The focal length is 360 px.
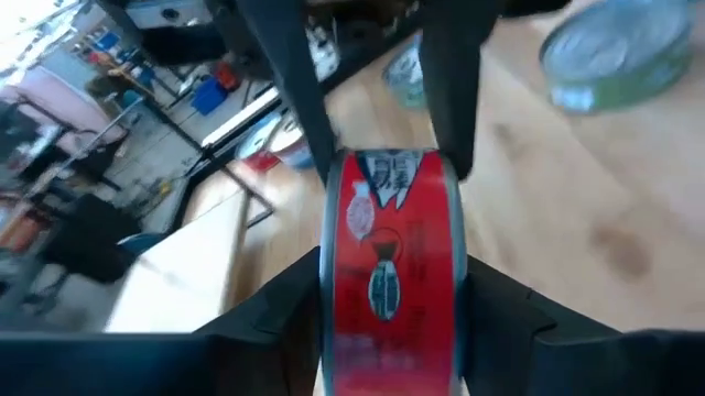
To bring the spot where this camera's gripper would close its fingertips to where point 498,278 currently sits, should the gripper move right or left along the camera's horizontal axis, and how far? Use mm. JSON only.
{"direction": "right", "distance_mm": 23}

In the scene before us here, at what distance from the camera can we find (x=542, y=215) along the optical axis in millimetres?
228

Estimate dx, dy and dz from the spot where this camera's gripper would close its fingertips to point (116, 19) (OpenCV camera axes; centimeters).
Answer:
(-9.4, -8.3, 1.5)

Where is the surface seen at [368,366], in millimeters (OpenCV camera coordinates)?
(3, 40, 86)

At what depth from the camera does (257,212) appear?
1.456 feet

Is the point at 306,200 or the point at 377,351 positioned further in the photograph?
the point at 306,200

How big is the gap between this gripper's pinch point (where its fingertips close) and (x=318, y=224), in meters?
0.253

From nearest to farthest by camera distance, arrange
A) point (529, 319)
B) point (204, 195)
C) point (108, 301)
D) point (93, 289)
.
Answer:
point (529, 319), point (204, 195), point (108, 301), point (93, 289)

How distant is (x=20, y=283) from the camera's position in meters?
2.657

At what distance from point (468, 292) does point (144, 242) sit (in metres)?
0.528

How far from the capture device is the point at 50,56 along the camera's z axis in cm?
392.7

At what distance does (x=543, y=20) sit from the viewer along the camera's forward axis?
34.9 cm

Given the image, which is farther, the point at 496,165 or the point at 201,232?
the point at 201,232

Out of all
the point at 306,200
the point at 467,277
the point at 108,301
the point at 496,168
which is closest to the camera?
the point at 467,277

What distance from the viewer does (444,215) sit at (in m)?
0.088

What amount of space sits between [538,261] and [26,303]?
147.84 inches

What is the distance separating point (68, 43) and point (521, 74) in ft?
17.772

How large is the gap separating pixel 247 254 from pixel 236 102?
13.326 ft

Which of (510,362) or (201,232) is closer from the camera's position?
(510,362)

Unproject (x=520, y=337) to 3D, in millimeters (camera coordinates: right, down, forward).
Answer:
(29, 24, 62)

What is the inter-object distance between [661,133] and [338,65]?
1.345 ft

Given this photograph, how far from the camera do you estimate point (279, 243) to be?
379mm

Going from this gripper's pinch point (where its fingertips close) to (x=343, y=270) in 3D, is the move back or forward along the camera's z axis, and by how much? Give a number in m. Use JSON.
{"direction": "back", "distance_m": 0.024}

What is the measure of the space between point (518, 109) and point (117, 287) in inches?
131.33

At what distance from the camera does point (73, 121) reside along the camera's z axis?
3860mm

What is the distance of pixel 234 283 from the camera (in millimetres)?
318

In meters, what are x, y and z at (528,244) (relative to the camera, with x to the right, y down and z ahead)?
(0.108, 0.027, 0.221)
